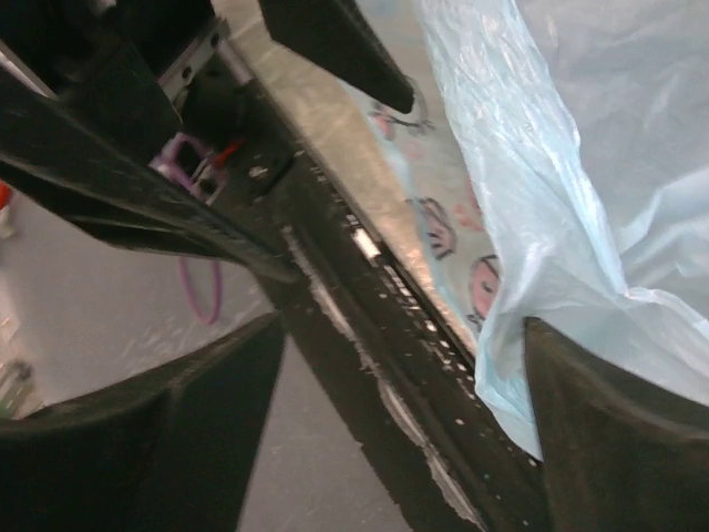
(1) Project the fingertip-to-plastic bag near (688, 244) vector onto the approach axis: how long is it? (in inches) No need to be exact.
Solution: ~5 in.
(2) left or right to line up w/ the plastic bag near (688, 244)?
Solution: Right.
